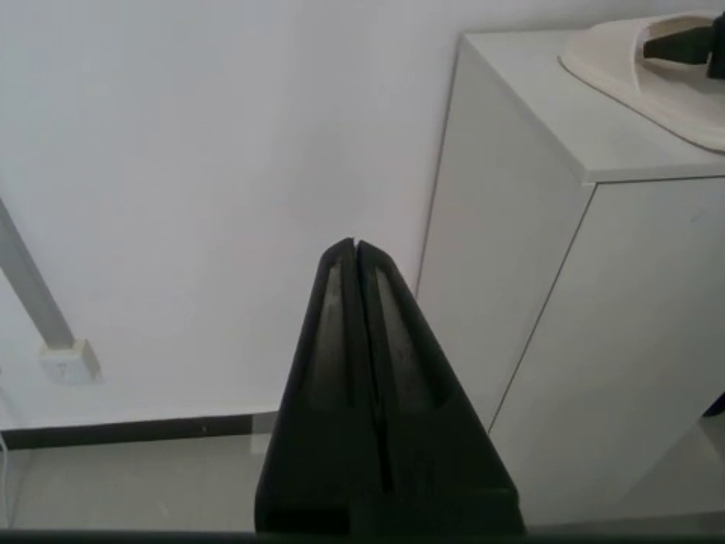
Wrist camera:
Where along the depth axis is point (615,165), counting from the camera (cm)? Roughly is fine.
30 centimeters or so.
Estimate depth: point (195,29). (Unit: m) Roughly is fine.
Approximately 0.45 meters.
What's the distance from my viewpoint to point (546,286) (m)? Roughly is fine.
0.36 meters or so.
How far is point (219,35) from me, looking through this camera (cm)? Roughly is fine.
46 centimeters or so.
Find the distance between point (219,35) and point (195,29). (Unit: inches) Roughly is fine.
It comes to 1 inch.
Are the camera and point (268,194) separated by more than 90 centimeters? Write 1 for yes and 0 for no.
0
